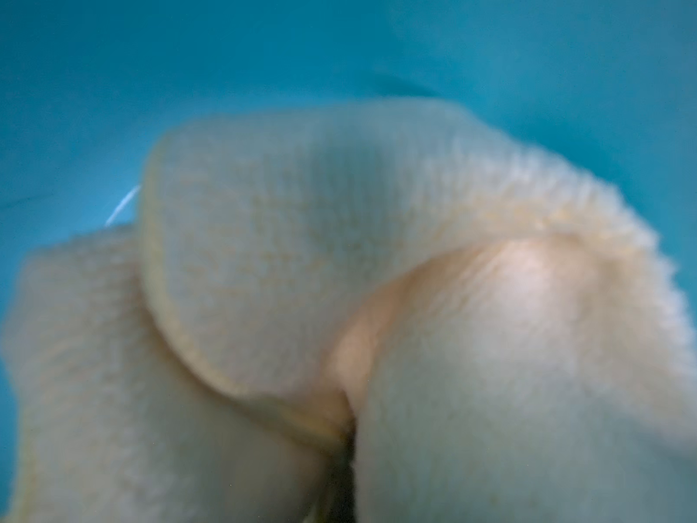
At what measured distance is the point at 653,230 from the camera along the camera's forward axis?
50 mm

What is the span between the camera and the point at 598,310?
53mm

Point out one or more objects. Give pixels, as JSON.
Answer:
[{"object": "pale yellow cloth", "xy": [319, 272]}]

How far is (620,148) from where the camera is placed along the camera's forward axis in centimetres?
5.1

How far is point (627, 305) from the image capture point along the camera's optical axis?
0.169 feet

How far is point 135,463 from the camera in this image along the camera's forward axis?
0.235 ft

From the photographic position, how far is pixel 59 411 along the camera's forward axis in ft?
0.24

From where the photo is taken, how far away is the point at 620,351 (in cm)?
5.3

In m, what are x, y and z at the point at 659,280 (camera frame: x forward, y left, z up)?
(0.050, -0.059, -0.003)

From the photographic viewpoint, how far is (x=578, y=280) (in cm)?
5.3

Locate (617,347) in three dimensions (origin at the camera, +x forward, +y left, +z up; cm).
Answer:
(5.3, -5.3, -1.6)
